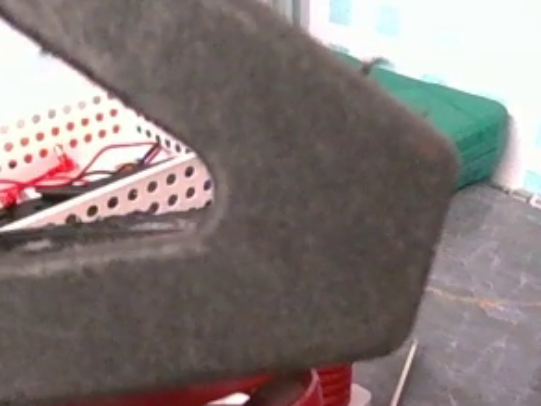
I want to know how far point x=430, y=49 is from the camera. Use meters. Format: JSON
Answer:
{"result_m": 0.644}
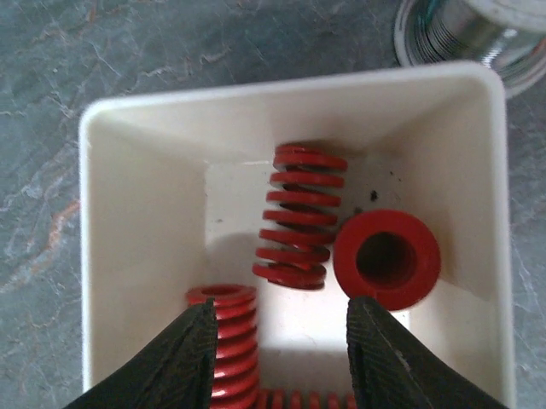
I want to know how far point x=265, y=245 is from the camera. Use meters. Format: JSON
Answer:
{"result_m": 0.145}
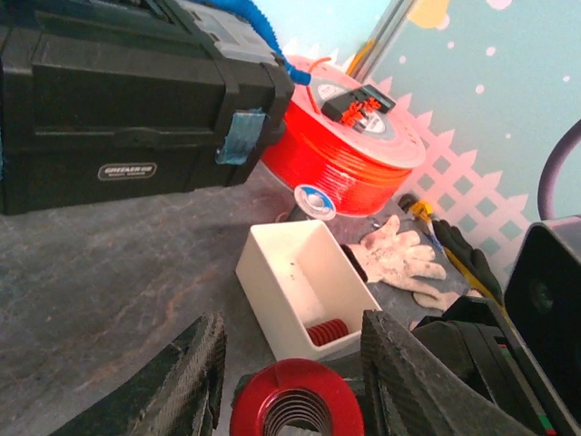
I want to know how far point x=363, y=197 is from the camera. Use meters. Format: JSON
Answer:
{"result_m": 0.598}
